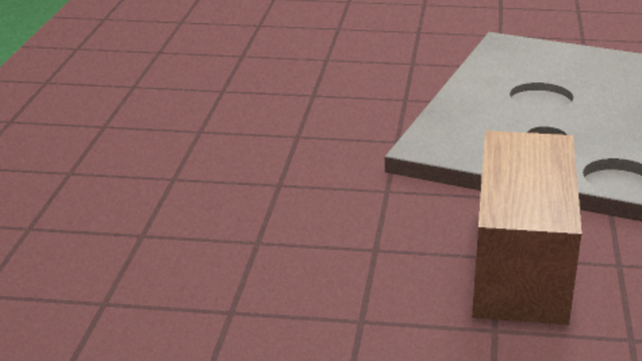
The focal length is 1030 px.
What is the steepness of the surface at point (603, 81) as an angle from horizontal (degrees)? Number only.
0

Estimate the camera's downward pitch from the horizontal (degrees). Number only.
29

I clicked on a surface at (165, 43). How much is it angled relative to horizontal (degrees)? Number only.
0

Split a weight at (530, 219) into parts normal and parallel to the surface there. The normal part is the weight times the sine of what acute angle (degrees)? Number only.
90

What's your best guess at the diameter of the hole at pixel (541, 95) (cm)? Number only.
3.9

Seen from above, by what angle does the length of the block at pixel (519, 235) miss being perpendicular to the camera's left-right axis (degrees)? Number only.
10

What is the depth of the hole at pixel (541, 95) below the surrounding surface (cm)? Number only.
0.5

